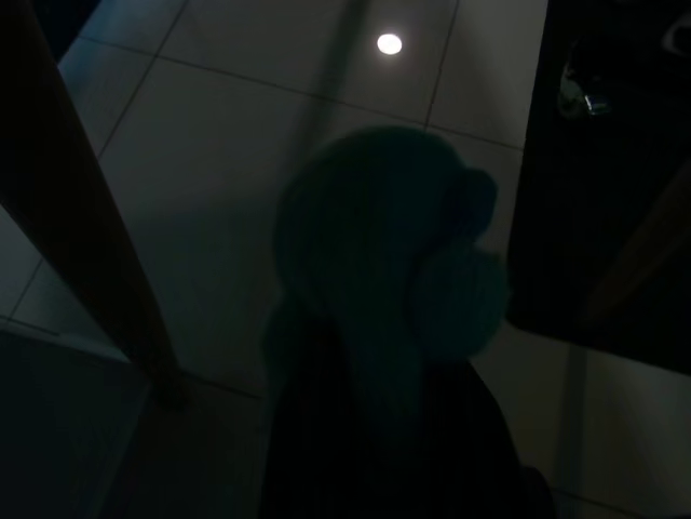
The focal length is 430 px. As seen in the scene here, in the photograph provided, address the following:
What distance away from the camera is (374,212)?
0.08 m

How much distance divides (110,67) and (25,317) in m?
0.48

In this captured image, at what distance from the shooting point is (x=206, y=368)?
658mm

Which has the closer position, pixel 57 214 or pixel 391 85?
pixel 57 214

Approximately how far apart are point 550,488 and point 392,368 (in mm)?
708

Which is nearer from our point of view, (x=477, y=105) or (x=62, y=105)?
(x=62, y=105)

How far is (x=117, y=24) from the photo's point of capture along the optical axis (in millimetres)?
836

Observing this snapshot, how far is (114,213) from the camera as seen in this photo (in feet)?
0.90

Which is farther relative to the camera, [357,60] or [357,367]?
[357,60]

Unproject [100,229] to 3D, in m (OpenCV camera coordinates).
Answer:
(-0.150, -0.019, 0.262)

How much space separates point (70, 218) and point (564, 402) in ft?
2.32

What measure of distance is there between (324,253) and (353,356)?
0.071ft

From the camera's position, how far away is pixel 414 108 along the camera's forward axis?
2.734 ft

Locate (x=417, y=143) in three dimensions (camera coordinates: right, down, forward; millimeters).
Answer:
(16, -26, 97)

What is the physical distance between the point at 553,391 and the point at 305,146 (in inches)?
23.38

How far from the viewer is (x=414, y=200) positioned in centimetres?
8.7

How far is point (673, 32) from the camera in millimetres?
909

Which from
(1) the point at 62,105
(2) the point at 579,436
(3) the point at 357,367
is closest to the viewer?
(3) the point at 357,367

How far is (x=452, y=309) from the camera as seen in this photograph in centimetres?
7.6

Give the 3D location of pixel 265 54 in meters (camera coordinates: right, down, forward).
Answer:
(-0.158, -0.402, 0.841)

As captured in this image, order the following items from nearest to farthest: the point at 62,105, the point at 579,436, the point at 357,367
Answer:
the point at 357,367, the point at 62,105, the point at 579,436

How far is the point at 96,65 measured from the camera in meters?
0.80

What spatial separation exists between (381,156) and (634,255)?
53.8cm
